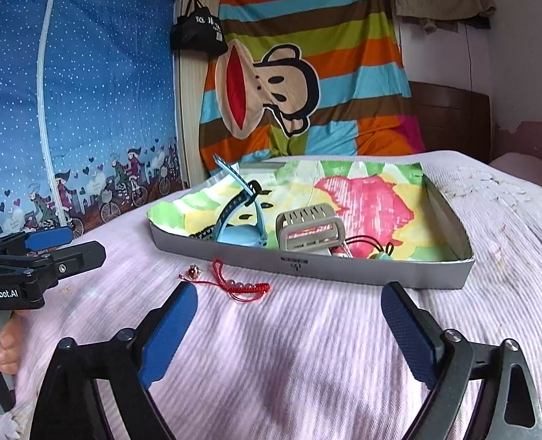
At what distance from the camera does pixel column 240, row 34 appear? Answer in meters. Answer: 1.281 m
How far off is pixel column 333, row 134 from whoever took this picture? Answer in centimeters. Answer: 122.5 cm
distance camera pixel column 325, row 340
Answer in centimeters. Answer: 14.9 cm
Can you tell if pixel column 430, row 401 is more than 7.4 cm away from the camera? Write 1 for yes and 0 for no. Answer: 0
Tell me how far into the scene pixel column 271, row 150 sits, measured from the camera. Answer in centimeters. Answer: 130.7 cm
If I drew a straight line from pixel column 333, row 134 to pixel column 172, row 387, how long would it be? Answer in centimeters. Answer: 130.4 cm
